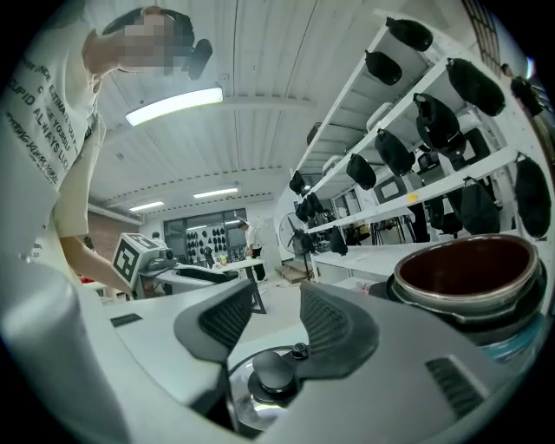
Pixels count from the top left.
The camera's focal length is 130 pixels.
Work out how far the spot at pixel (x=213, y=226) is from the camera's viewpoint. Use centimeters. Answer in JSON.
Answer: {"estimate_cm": 440.8}
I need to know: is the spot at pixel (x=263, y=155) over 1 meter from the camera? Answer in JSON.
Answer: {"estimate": true}
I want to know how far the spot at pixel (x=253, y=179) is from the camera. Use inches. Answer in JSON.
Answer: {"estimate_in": 147.0}
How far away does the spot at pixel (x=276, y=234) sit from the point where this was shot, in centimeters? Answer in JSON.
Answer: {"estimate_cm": 456.6}
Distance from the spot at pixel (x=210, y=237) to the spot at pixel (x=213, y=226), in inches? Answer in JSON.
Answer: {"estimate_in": 15.2}
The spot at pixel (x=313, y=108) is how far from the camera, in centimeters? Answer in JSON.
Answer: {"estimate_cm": 161.7}
